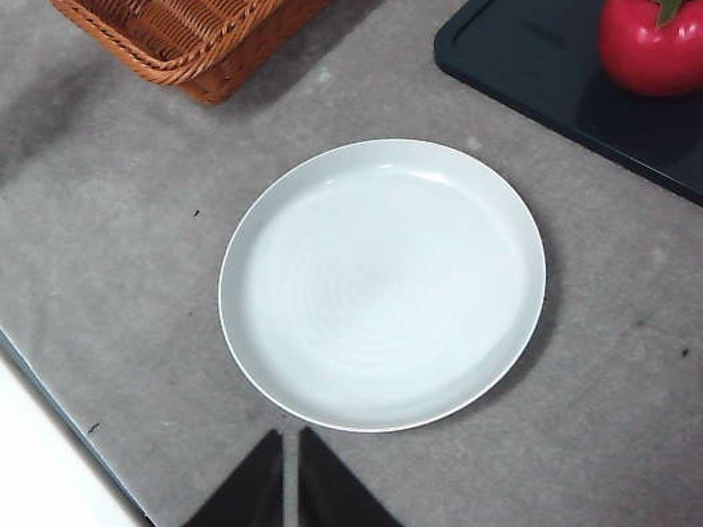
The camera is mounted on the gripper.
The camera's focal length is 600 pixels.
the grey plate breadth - 18.5 centimeters
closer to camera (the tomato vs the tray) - the tomato
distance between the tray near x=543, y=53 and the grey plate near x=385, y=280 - 18.6 centimeters
